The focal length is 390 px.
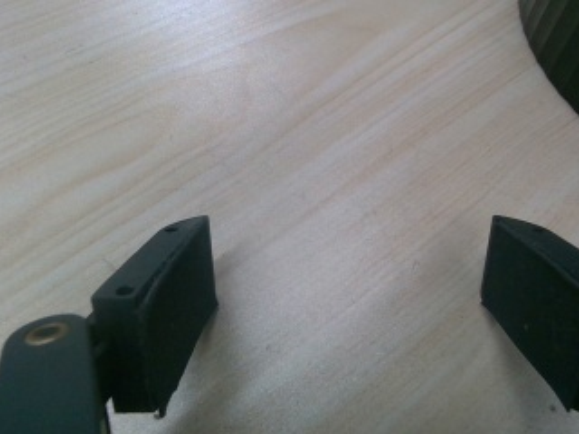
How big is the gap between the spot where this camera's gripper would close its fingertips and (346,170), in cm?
2.3

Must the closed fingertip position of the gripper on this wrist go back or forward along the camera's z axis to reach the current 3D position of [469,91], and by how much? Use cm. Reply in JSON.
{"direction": "forward", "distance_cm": 2.4}

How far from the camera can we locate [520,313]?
0.078 metres

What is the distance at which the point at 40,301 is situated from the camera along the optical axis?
0.106 meters

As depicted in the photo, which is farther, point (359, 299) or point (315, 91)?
point (315, 91)

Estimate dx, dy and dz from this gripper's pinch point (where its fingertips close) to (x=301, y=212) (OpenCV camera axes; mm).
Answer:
(-13, -8, 4)

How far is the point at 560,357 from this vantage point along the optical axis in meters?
0.067

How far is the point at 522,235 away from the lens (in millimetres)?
79

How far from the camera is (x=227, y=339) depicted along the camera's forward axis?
100 mm

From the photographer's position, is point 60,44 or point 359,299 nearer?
point 359,299

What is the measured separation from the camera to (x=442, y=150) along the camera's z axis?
0.407 feet

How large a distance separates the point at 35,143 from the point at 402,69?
12.8cm

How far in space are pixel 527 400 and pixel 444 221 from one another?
0.050 meters

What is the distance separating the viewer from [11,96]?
0.141 m

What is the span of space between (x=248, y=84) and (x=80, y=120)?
58mm

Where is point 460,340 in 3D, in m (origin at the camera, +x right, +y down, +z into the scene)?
(0.044, 0.032, 0.097)

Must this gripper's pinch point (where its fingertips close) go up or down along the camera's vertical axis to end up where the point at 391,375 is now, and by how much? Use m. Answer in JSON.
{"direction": "down", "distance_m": 0.032}

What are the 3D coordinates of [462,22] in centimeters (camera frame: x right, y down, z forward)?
(6.9, -7.8, 15.2)

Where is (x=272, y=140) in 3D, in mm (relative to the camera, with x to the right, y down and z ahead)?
(-5, -25, 128)

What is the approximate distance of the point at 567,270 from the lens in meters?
0.066

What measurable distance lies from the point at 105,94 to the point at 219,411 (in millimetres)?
111

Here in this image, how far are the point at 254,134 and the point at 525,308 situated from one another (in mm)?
92

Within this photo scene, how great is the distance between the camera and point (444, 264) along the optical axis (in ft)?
0.349

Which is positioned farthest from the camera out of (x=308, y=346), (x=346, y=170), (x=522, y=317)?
(x=346, y=170)

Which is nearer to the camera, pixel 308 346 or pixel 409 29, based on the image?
pixel 308 346

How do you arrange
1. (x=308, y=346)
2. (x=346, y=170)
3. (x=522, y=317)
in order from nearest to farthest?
(x=522, y=317) < (x=308, y=346) < (x=346, y=170)

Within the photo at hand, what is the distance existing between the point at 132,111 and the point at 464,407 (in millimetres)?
133
